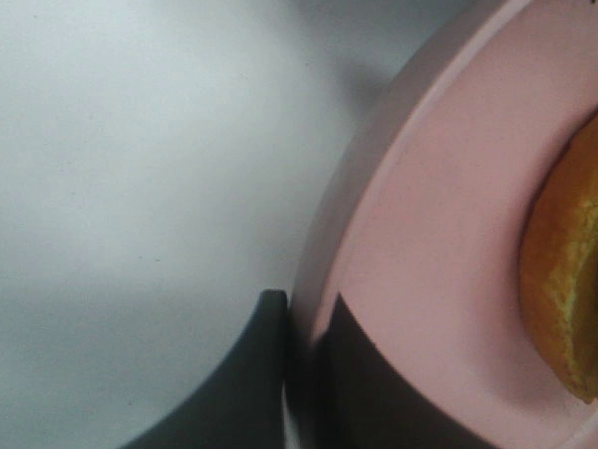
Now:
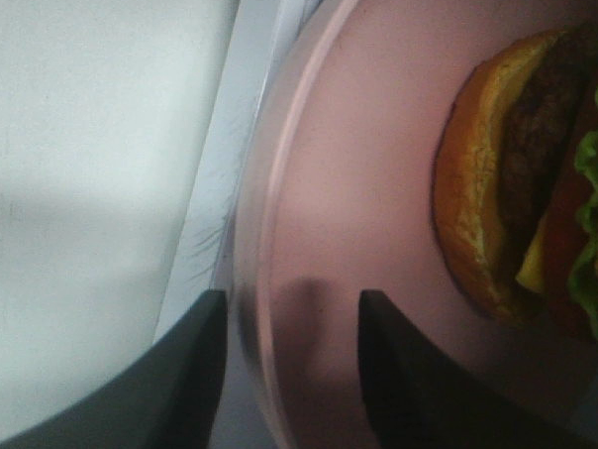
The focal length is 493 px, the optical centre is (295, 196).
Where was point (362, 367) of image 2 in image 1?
on the gripper
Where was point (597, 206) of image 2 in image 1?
out of view
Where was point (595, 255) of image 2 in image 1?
out of view
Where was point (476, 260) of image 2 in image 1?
moved
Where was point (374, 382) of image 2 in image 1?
on the gripper
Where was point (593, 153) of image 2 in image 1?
out of view
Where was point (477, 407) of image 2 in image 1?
on the gripper
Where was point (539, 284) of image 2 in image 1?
out of view
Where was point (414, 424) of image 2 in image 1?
on the gripper
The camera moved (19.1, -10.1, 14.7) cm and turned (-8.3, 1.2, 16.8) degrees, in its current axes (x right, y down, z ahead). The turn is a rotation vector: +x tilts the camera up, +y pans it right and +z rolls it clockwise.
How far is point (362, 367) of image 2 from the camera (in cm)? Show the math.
In image 1: it moves with the camera, so can't triangulate
Estimated depth: about 12.0 cm
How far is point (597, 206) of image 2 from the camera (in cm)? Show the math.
In image 1: out of view, so can't triangulate
Estimated depth: about 12.9 cm
